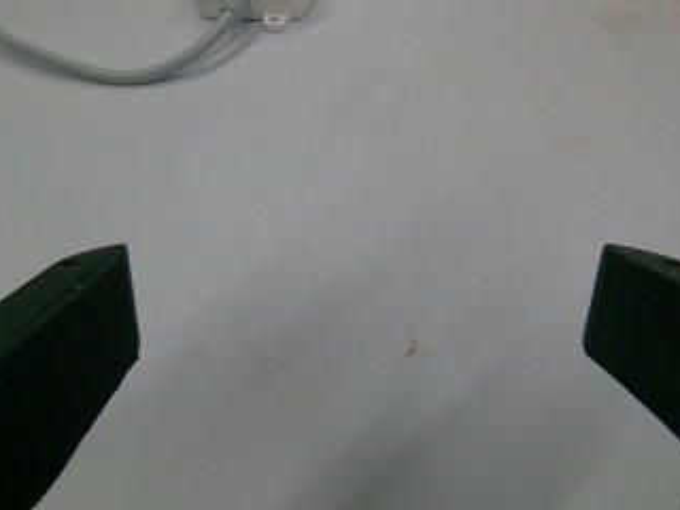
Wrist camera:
Find out if the spot at pixel <332, 188> is farther than 440 millimeters from the camera
Answer: No
What's the additional depth of the spot at pixel <485, 124> compared with the spot at pixel <62, 287>? [millimeters] Digits only.
Answer: 136
Give the depth of the spot at pixel <260, 362> relative to the camera. [millimeters] Digits only.
Answer: 162
Can you tell if the spot at pixel <71, 115> is more than 400 millimeters away from the camera?
Answer: No
does the spot at pixel <215, 179> sit further than 500 millimeters away from the lens
Answer: No
What's the depth to the spot at pixel <666, 209>? [millimeters] Digits only.
Answer: 177
Say how far the spot at pixel <332, 188> is from the spot at pixel <485, 124>. [millimeters] Digits only.
Answer: 76
